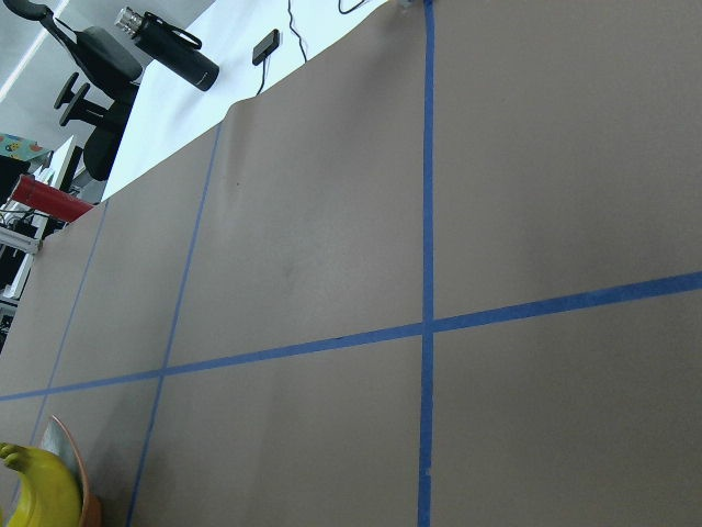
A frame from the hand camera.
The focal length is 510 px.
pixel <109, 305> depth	33 inches
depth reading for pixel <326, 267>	20 inches
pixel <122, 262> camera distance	35 inches
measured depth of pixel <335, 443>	16 inches
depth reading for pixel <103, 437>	27 inches
